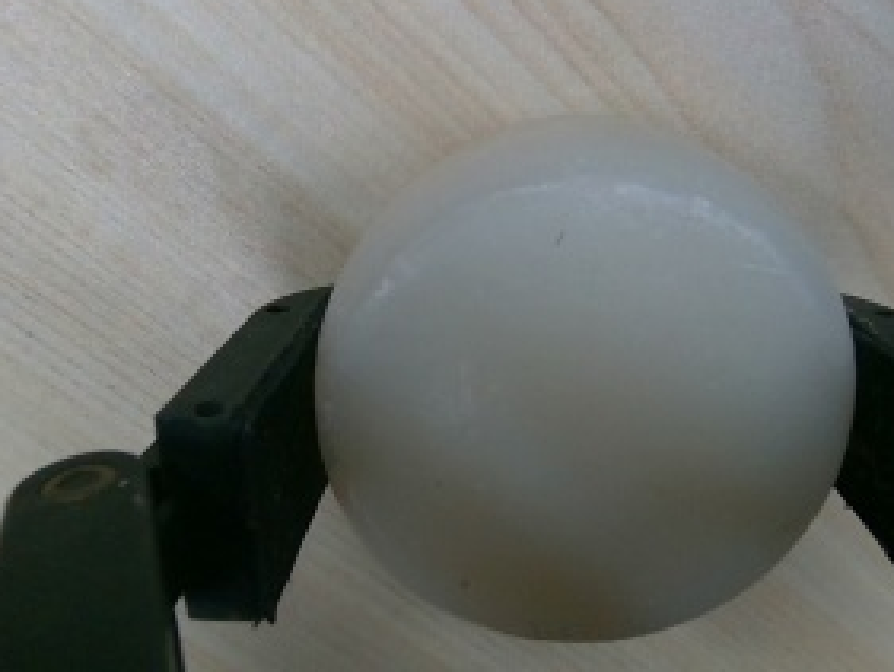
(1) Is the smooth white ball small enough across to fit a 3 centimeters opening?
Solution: No
